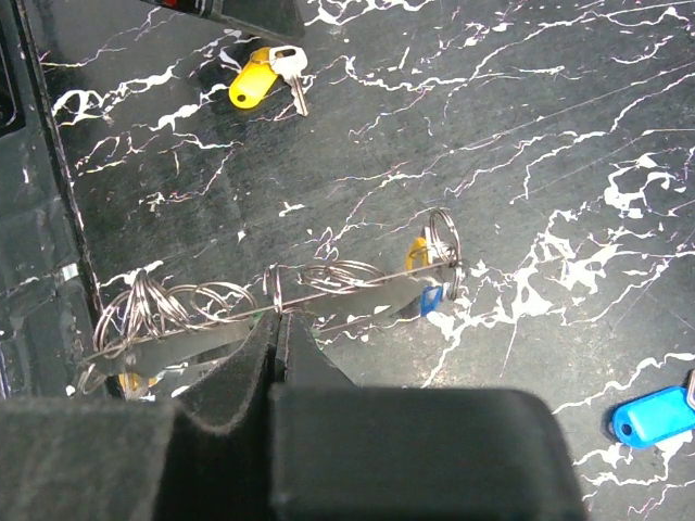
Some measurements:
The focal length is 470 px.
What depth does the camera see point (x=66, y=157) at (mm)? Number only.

303

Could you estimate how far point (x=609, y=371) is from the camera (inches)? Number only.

10.6

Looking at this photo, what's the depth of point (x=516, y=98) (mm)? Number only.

308

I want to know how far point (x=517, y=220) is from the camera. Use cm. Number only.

28.9

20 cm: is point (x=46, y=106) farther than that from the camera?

Yep

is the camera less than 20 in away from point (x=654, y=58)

Yep

